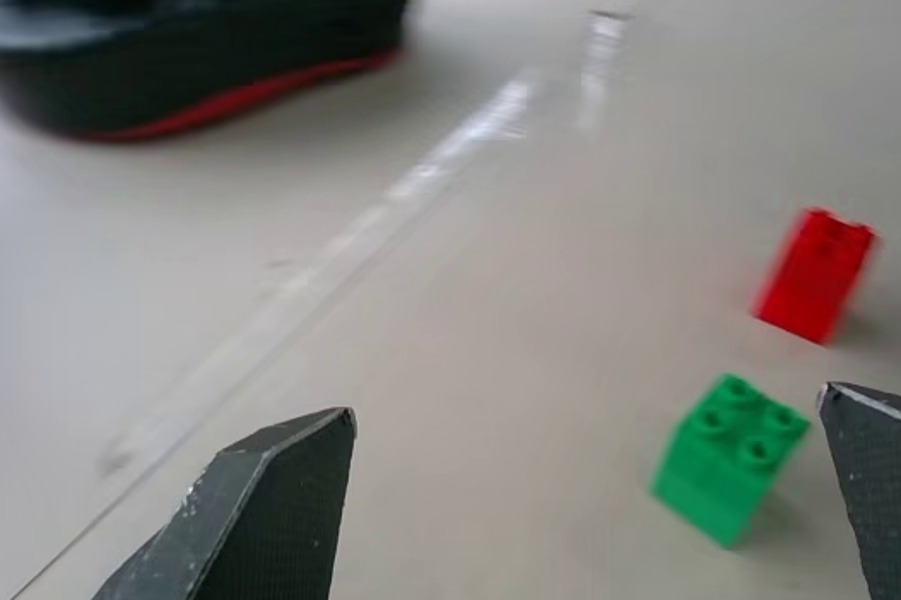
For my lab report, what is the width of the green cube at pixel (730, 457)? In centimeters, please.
Approx. 3.0 cm
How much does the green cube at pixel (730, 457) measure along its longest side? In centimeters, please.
Approx. 4.7 cm
